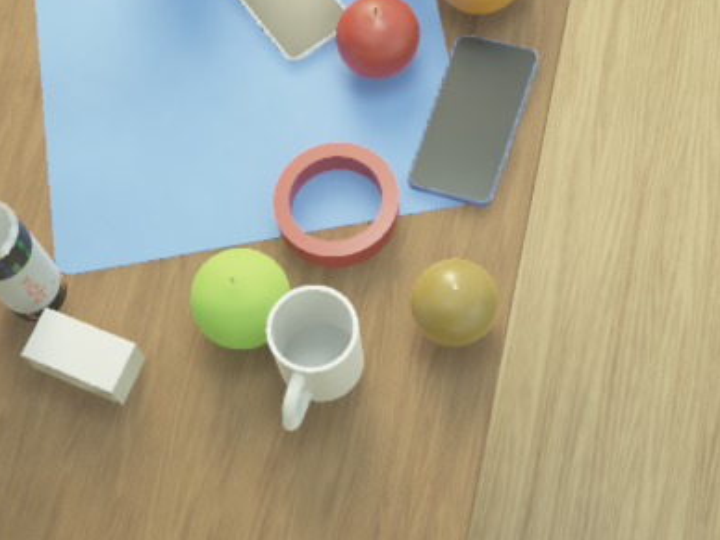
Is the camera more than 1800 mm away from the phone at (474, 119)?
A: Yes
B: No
B
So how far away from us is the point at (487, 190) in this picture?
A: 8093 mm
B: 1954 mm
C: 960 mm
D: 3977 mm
C
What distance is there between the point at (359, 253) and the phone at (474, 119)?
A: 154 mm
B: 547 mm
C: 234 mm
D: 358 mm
A
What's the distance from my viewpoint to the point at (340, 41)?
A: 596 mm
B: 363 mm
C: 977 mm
C
